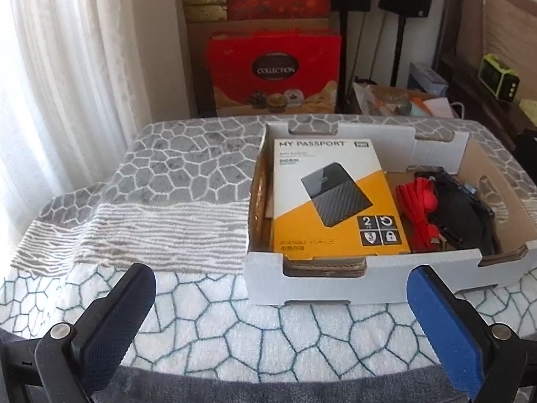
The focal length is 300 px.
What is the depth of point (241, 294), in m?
0.235
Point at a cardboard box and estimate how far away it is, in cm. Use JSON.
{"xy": [333, 206], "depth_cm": 23.7}
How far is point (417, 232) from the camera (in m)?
0.253
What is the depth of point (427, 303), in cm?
8.8
